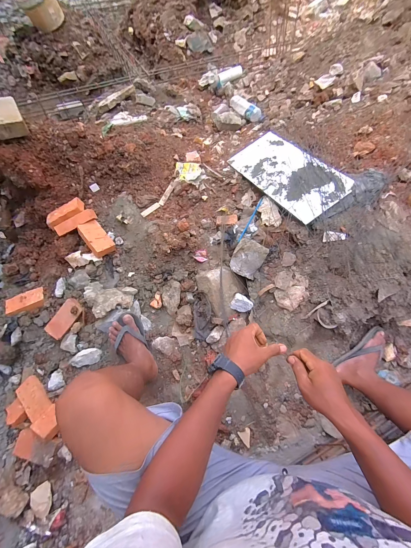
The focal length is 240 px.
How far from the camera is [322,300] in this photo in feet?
2.71

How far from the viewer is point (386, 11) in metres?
1.37

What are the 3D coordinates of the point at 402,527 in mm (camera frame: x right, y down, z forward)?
(219, 283, 264)

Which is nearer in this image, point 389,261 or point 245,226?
point 389,261

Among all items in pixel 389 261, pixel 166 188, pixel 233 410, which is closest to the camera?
pixel 389 261

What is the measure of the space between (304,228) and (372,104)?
0.78 m

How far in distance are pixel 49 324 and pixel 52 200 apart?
55.6 centimetres

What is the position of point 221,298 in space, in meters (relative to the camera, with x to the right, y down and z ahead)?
(0.060, 0.091, 0.883)

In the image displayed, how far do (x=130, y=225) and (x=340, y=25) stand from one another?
188.0cm

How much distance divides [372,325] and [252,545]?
2.853 ft

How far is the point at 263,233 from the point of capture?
0.94m

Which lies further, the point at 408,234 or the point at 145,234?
the point at 145,234

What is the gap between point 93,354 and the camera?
903mm

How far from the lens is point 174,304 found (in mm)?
903

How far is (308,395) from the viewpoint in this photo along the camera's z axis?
436 mm

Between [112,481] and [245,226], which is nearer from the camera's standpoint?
[112,481]

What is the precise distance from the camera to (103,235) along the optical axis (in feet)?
3.23

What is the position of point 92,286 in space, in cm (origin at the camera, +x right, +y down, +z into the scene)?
(-42.3, 4.8, 89.0)

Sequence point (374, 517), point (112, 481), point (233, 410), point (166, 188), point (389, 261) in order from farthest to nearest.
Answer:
point (166, 188) → point (233, 410) → point (389, 261) → point (112, 481) → point (374, 517)

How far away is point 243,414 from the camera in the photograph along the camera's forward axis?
0.84 m

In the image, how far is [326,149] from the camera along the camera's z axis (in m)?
1.04

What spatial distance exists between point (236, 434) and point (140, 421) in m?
0.55

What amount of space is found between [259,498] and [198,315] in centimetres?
54.4
